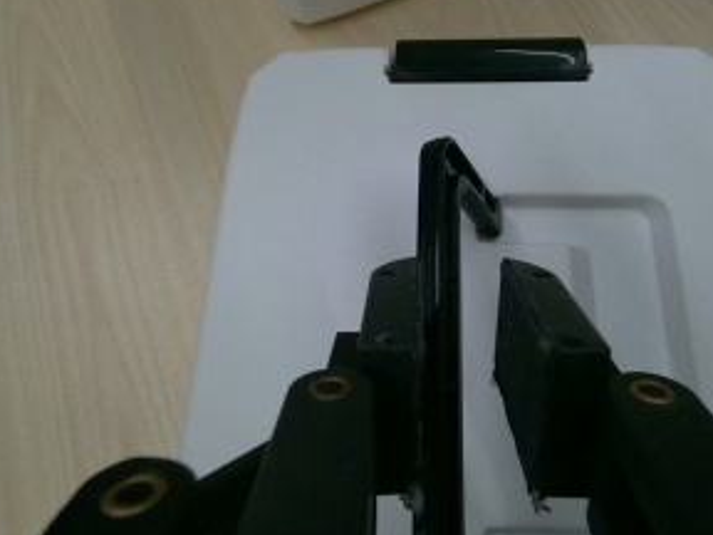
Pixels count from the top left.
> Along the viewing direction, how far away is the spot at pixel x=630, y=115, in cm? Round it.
About 17 cm.
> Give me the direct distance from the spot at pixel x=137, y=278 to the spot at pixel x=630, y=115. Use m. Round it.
The distance is about 0.18 m.
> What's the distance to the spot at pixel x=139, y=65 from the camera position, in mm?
About 240 mm from the camera.
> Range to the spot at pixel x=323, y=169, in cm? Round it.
18 cm from the camera.
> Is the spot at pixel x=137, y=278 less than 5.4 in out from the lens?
No
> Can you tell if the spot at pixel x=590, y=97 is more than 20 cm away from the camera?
No
